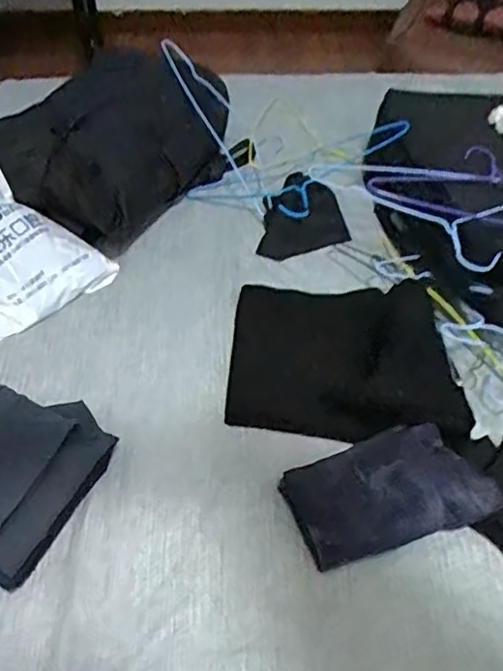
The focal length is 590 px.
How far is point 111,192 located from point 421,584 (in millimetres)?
815

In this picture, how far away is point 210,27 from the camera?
2377 millimetres

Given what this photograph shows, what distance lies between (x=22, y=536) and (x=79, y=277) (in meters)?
0.472

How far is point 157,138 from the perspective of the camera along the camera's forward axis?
111.4 cm

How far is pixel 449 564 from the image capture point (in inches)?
26.79

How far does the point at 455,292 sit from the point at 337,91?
60.9cm

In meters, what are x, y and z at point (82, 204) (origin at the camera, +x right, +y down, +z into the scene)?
(-0.301, -0.225, 1.070)

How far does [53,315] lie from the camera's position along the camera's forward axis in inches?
35.51

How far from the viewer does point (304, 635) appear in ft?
1.997

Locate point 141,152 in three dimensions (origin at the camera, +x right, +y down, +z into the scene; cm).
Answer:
(-20.0, -31.6, 110.5)

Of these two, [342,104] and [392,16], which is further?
[392,16]

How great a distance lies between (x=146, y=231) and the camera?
1.092 m

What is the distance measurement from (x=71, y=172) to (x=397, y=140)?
571mm

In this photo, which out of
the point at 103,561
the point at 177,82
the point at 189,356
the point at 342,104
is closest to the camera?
the point at 103,561

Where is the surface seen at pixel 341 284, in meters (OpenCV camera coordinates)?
(0.140, -0.075, 1.015)

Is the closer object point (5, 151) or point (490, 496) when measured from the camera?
point (490, 496)

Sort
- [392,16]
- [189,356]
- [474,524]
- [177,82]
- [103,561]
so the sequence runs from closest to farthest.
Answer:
[103,561] → [474,524] → [189,356] → [177,82] → [392,16]

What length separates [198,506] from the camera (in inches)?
27.73

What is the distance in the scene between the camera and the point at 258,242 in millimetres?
1067

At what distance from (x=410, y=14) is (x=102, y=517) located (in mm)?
2291

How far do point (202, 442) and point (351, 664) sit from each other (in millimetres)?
323

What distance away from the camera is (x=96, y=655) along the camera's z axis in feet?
1.842

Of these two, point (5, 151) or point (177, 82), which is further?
point (177, 82)
